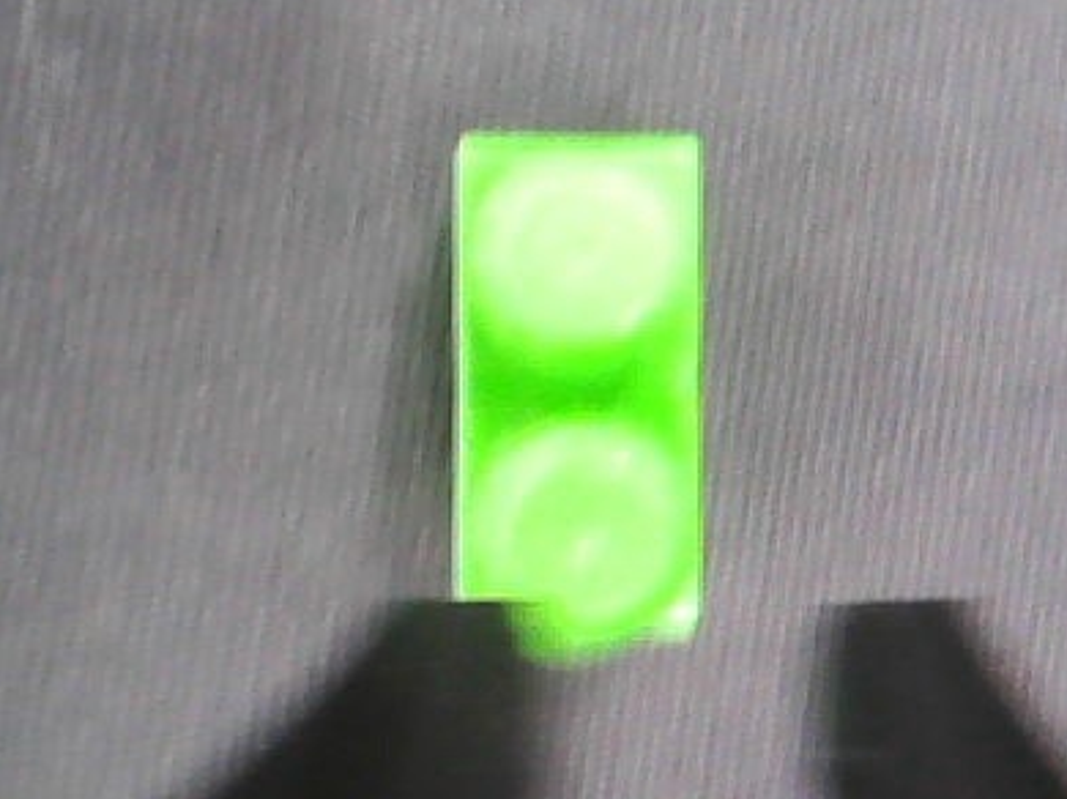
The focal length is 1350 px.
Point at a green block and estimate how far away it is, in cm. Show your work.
Location: (578, 228)
Endpoints: (458, 396), (699, 396)
Apparent size = 699 - 458 = 241 px
True size ≈ 3.1 cm
Distance from the camera = focal length * true size / apparent size = 1350 * 3.1 / 241 = 17.4 cm
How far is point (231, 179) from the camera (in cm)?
20.5
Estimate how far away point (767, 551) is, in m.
0.214
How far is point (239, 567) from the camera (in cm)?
20.5
